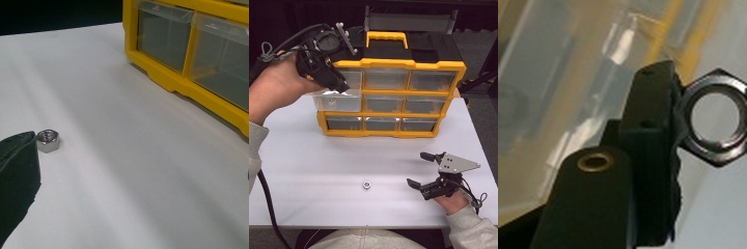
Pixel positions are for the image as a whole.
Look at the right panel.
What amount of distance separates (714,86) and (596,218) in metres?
0.051

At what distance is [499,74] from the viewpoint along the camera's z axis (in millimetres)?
159

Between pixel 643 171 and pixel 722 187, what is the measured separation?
0.342 meters

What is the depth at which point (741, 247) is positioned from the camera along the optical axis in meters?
0.399

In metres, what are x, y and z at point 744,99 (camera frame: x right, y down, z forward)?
(0.030, -0.006, 0.100)

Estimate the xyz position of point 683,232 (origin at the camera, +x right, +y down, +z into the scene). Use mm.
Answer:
(62, 108, 419)

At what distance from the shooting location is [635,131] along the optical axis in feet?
0.271

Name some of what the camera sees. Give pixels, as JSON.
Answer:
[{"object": "steel hex nut", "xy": [718, 117]}, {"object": "open drawer", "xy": [597, 74]}]

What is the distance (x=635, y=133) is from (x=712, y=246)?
357 millimetres

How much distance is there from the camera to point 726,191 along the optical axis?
40.7 cm

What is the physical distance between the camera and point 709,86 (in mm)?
101

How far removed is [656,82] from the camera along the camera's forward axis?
0.343ft

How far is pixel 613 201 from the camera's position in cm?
6.8

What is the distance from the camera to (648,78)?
0.108m
